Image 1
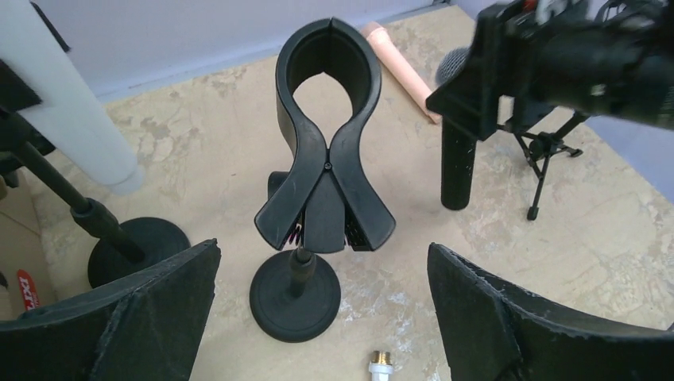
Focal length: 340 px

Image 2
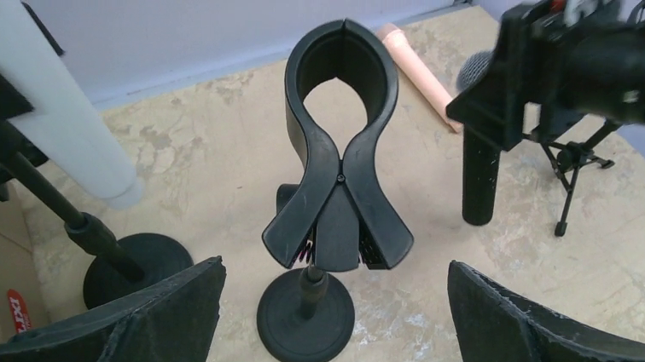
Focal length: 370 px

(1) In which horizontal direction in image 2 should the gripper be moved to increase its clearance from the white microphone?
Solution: right
